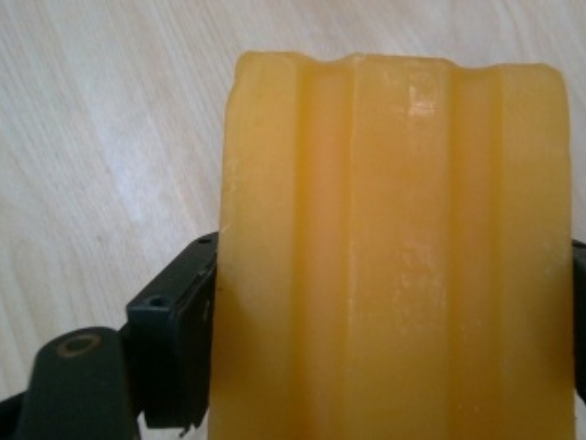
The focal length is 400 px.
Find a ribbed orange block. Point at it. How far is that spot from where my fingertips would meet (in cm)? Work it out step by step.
Where the fingertips would meet: at (376, 246), depth: about 11.2 cm
Ribbed orange block: at (392, 325), depth: about 7.3 cm
Ahead = object depth - fingertip depth = 7.3 - 11.2 = -3.9 cm
Right of the fingertips: about 0.0 cm
Down from the fingertips: about 1.2 cm
Distance = sqrt(ahead^2 + right^2 + down^2) = sqrt((-3.9)^2 + 0.0^2 + 1.2^2) = 4.1 cm
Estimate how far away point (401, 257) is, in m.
0.074
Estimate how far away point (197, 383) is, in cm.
7.0
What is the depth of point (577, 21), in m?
0.152
